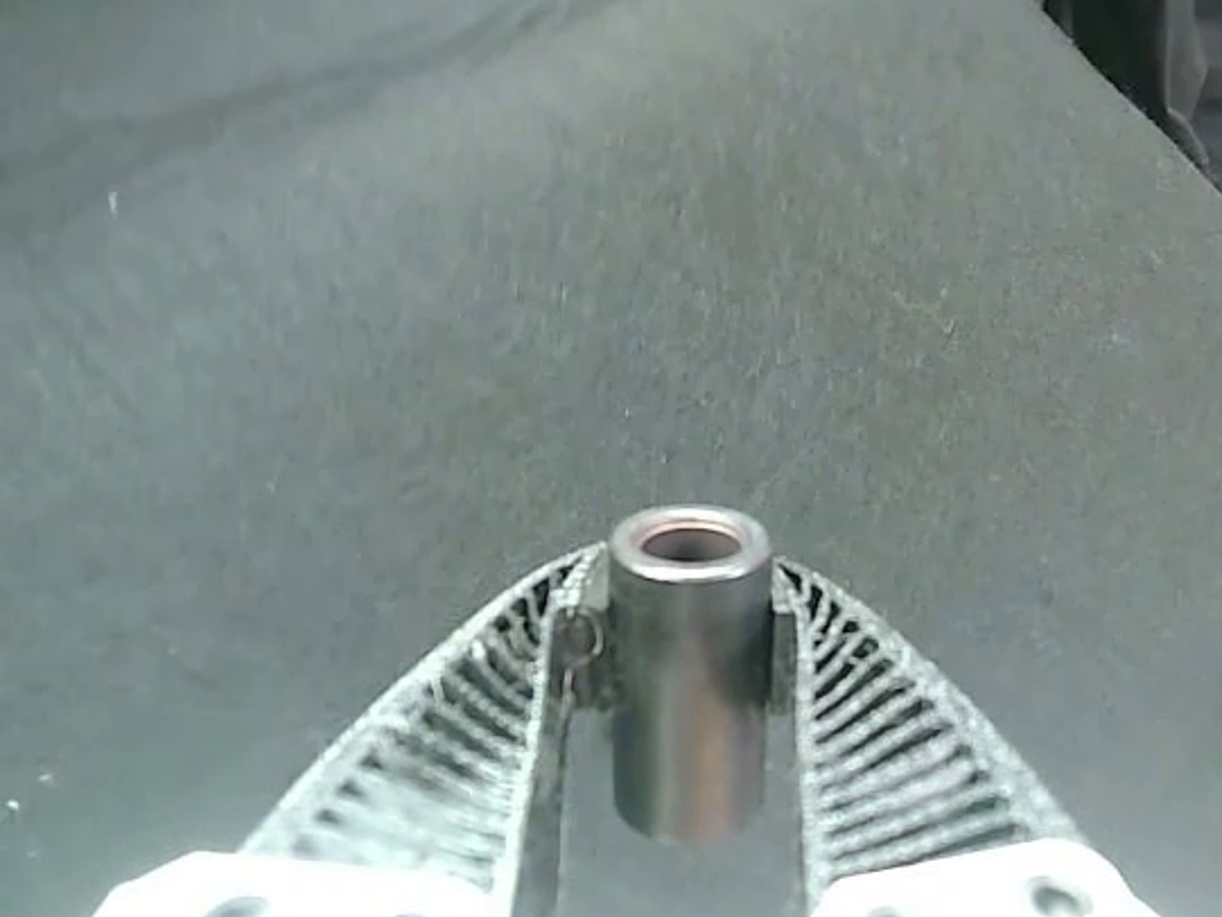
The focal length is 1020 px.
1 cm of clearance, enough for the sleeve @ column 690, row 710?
No
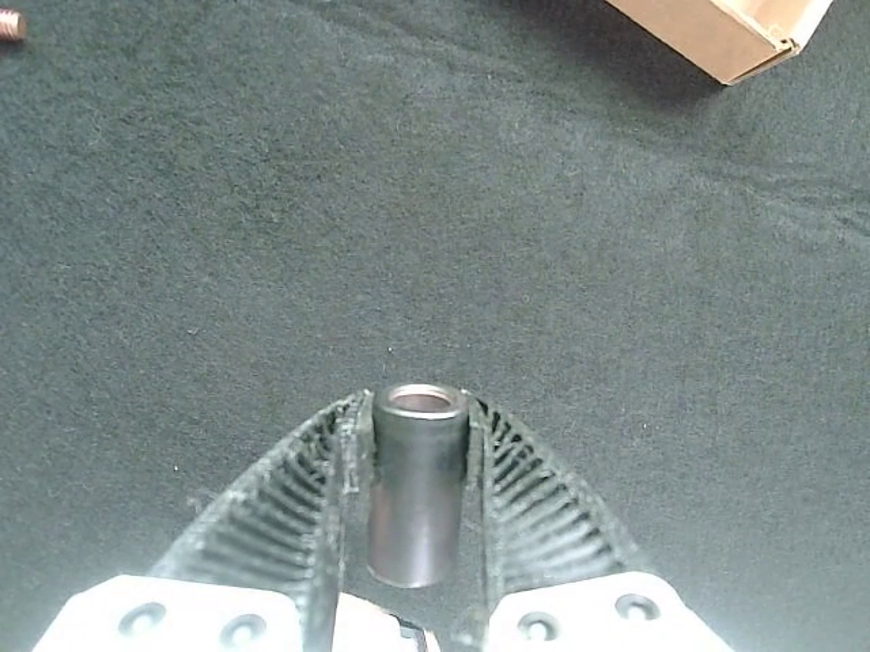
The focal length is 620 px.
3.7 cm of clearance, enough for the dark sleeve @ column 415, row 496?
Yes
